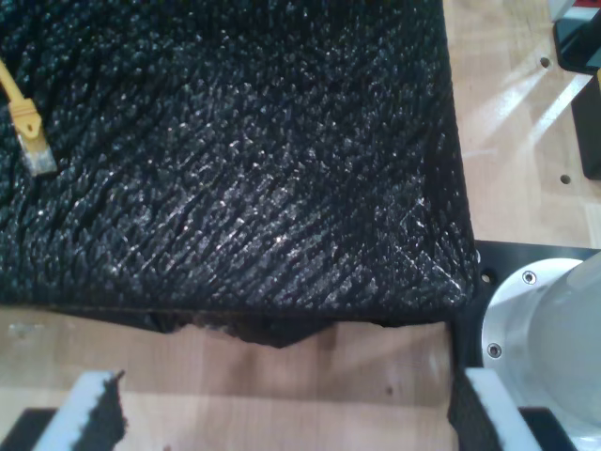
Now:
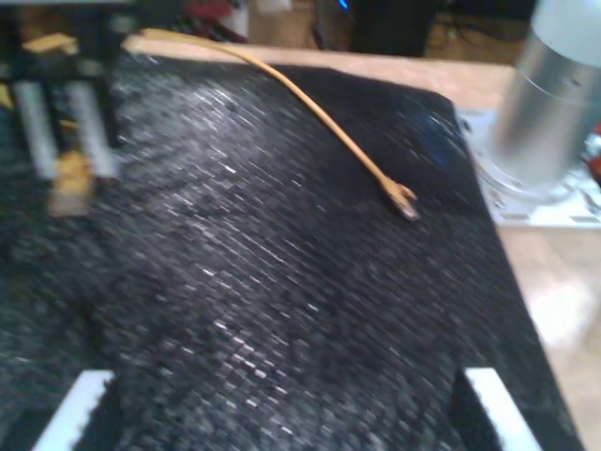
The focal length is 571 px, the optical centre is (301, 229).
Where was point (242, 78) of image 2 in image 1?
out of view
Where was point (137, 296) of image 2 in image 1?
out of view
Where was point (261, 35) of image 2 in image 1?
out of view
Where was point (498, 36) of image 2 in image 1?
out of view
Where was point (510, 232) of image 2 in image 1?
out of view
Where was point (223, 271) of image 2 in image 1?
out of view
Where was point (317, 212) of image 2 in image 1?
out of view
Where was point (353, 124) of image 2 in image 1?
out of view
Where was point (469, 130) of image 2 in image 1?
out of view
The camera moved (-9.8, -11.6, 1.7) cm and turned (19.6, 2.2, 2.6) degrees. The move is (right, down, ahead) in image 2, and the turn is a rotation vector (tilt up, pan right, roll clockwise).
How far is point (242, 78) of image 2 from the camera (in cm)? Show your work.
Same point in image 1: out of view, so can't triangulate
Depth ≈ 55.4 cm
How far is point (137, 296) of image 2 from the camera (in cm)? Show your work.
Same point in image 1: out of view, so can't triangulate
Depth ≈ 38.4 cm
